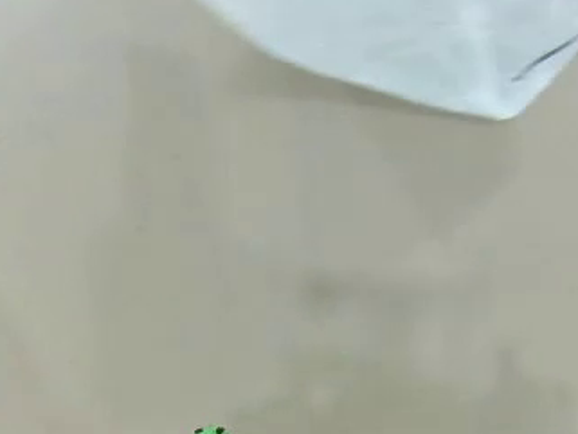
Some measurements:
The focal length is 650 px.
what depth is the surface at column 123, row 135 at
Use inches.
13.3 in.
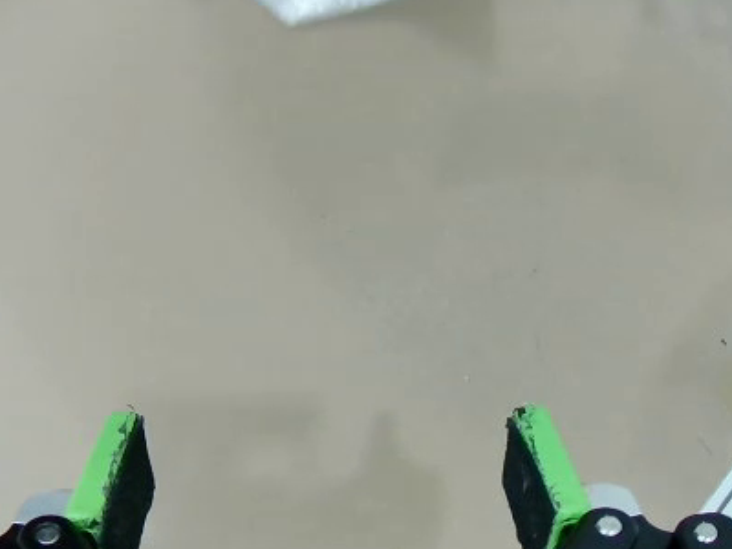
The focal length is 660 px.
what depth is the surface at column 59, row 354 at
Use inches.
11.7 in.
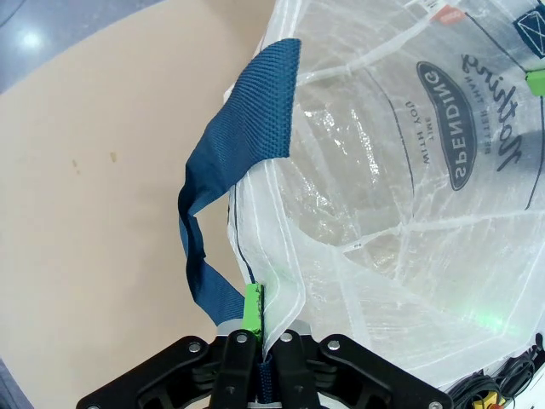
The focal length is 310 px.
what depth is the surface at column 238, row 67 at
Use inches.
14.8 in.
